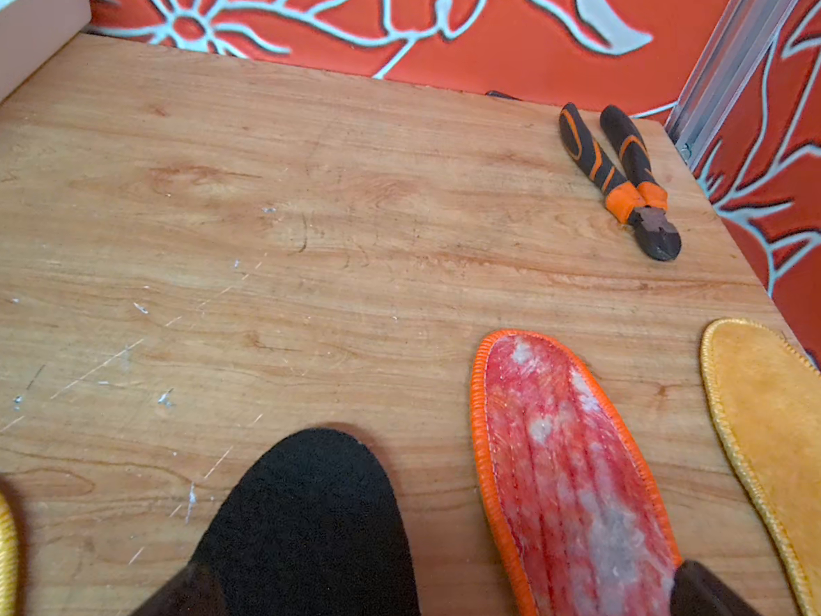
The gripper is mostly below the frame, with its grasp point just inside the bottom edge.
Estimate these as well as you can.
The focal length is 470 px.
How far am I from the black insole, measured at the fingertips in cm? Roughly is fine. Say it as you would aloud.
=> eight centimetres
